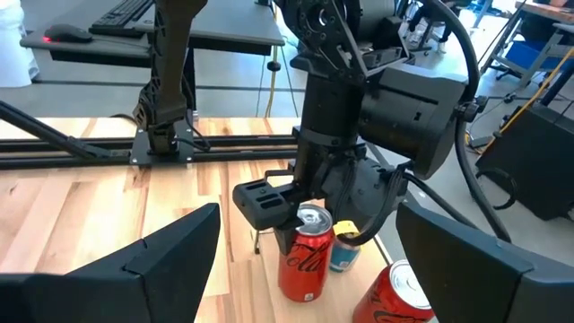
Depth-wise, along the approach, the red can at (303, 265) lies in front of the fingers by 18.0 cm.
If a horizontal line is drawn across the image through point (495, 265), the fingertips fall above it.
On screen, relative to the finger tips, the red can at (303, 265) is lower.
